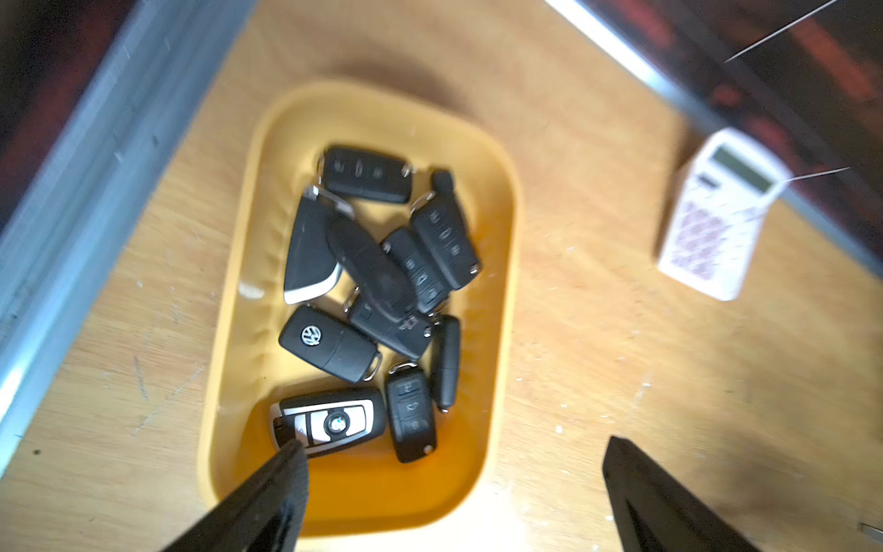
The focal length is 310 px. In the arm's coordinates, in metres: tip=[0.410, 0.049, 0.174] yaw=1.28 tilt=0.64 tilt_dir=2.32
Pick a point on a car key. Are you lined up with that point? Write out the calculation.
Car key: at (329, 423)
Spot straight below the gripper: (381, 361)
Offset right in the image: about -0.038 m
Offset up in the image: about -0.038 m
Image right, in the arm's axes = (cos(yaw), sin(yaw)) = (cos(1.28), sin(1.28)) = (0.287, 0.958)
Image up, in the arm's axes = (-sin(yaw), cos(yaw)) = (-0.958, 0.287)
Move = offset right * image right + offset up * image up = -0.038 * (0.287, 0.958) + (-0.038) * (-0.958, 0.287) = (0.025, -0.047) m
Goal = tip + move = (0.410, 0.049) + (0.025, -0.047) = (0.435, 0.002) m
Distance to move = sqrt(0.025^2 + (-0.047)^2) = 0.053 m
Lined up (within 0.02 m)? 0.053 >= 0.02, so no
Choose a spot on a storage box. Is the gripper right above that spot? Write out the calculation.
Storage box: at (364, 492)
Spot straight below the gripper: (381, 361)
Offset right in the image: about -0.014 m
Offset up in the image: about -0.082 m
Image right, in the arm's axes = (cos(yaw), sin(yaw)) = (cos(1.28), sin(1.28)) = (0.287, 0.958)
Image up, in the arm's axes = (-sin(yaw), cos(yaw)) = (-0.958, 0.287)
Move = offset right * image right + offset up * image up = -0.014 * (0.287, 0.958) + (-0.082) * (-0.958, 0.287) = (0.075, -0.037) m
Goal = tip + move = (0.410, 0.049) + (0.075, -0.037) = (0.485, 0.012) m
Distance to move = sqrt(0.075^2 + (-0.037)^2) = 0.084 m
Lined up (within 0.02 m)? 0.084 >= 0.02, so no
